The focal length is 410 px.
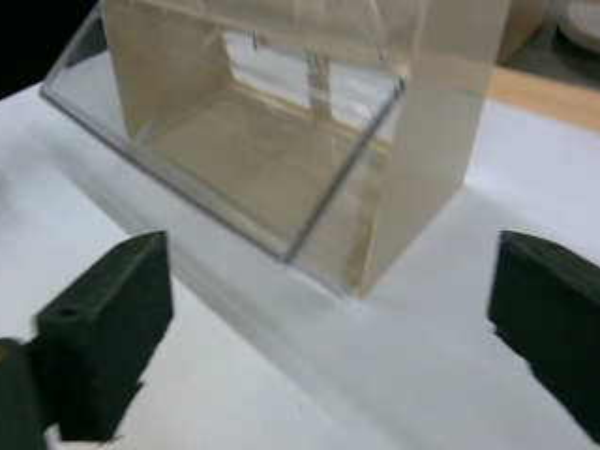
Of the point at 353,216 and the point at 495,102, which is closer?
the point at 353,216

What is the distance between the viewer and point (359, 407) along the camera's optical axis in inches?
7.95

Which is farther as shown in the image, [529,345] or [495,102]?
[495,102]

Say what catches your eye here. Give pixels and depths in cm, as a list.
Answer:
- cabinet (289,132): 35.6 cm

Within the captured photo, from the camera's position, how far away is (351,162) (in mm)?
173

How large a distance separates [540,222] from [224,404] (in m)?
0.226

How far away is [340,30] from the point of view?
0.187 metres

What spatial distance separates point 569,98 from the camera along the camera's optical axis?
0.386 metres

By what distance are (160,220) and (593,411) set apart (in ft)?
0.929

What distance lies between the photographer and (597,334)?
69 millimetres

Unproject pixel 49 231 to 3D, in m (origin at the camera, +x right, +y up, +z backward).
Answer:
(-0.194, -0.005, -0.311)

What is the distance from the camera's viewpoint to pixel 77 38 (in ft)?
1.007

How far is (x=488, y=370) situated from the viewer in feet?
0.683

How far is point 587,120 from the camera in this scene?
1.175 ft

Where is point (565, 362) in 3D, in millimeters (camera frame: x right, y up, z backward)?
(50, -26, -77)

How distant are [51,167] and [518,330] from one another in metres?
0.400

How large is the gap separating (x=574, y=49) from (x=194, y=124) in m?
1.715

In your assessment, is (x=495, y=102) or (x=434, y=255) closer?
(x=434, y=255)
